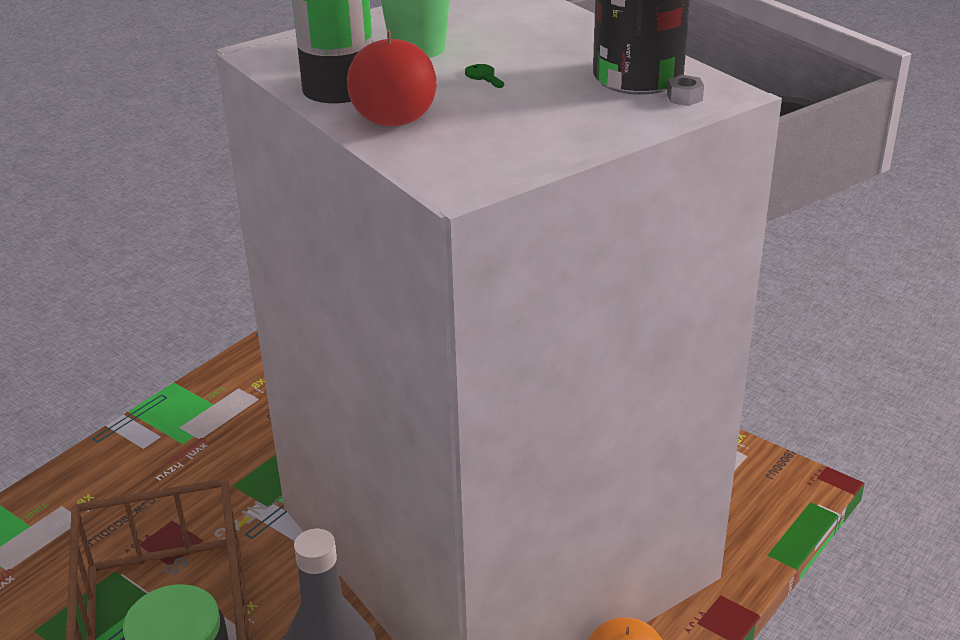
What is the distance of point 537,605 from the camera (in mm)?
1113

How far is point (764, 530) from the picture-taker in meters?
1.343

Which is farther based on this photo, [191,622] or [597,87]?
[191,622]

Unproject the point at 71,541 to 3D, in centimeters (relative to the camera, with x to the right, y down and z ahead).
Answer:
(-40.1, 21.7, 121.9)

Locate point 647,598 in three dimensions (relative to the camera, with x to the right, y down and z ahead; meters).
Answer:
(0.164, 0.273, 1.220)

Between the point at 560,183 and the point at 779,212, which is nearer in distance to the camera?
the point at 560,183

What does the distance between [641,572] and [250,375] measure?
624mm

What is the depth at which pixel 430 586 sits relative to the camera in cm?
109.4

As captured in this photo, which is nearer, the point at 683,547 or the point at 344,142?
the point at 344,142

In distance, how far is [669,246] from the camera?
98.4cm

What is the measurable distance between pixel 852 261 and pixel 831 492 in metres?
2.103

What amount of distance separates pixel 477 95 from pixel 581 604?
48.1cm

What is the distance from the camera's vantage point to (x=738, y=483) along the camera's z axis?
1.405 meters

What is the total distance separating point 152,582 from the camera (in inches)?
51.15

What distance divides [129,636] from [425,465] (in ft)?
1.002

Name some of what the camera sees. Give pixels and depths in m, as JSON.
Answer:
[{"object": "key", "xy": [483, 74], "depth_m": 1.022}]

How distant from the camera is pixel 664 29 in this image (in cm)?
95.9

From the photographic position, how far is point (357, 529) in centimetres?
120.4
